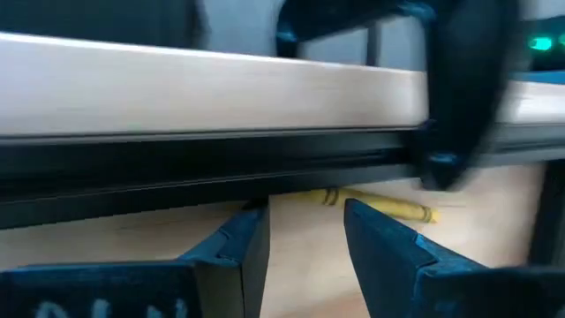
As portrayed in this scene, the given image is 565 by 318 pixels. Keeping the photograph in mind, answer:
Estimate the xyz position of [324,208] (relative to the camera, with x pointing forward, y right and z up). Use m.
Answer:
(0.125, 0.016, -0.022)

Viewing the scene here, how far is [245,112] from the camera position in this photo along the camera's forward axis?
10.0 centimetres

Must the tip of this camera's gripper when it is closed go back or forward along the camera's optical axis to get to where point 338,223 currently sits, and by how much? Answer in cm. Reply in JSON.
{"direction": "forward", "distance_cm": 2.1}

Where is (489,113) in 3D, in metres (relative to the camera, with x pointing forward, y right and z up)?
(0.093, 0.066, 0.015)

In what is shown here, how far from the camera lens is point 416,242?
2.79 inches

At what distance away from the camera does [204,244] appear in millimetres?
67

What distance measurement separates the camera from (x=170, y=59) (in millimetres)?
86

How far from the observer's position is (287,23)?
0.177 meters

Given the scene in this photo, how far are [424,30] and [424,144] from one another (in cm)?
4.1

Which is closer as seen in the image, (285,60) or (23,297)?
(23,297)

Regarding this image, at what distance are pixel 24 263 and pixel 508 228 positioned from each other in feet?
0.859

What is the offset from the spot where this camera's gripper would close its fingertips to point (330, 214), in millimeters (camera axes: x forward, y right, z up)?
(18, 9, -6)

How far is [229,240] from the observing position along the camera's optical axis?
0.228 feet

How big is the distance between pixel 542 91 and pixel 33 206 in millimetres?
243

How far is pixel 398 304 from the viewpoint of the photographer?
68 millimetres

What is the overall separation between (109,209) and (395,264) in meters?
0.075

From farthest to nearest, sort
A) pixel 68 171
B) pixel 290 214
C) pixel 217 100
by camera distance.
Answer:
1. pixel 290 214
2. pixel 217 100
3. pixel 68 171

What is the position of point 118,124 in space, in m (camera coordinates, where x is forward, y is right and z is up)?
(0.083, -0.049, 0.010)

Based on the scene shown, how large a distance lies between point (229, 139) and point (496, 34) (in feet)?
0.277

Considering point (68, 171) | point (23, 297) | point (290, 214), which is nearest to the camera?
point (23, 297)

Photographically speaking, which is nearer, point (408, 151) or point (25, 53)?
point (25, 53)

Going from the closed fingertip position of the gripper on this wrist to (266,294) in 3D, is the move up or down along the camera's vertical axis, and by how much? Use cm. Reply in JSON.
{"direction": "down", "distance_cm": 3.9}

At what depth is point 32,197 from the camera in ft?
0.223

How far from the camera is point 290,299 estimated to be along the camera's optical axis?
0.127m

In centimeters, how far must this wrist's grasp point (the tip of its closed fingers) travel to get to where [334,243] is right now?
3.2

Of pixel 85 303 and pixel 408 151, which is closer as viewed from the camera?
pixel 85 303

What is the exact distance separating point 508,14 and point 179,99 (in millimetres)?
99
